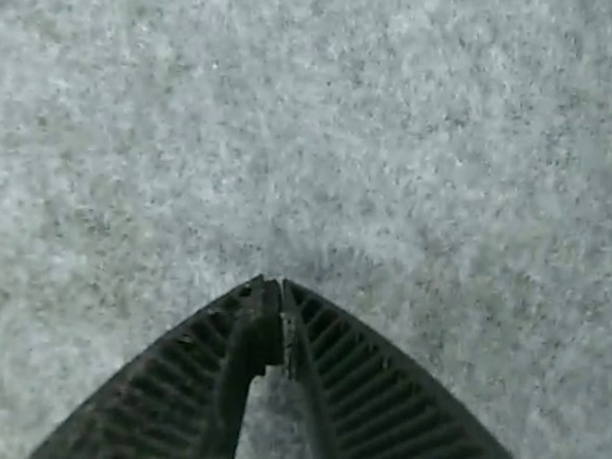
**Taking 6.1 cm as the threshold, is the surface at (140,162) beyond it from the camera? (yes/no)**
Yes.

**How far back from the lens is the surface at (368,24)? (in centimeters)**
14.0 cm.

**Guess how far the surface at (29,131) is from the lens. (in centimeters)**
13.4 cm.

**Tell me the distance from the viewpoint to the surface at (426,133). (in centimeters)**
14.1 cm.

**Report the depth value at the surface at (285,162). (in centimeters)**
13.9 cm.

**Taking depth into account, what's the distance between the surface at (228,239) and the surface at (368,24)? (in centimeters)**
5.7 cm.

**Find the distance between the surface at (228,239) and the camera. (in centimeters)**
13.7 cm.

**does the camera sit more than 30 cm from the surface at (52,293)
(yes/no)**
No.

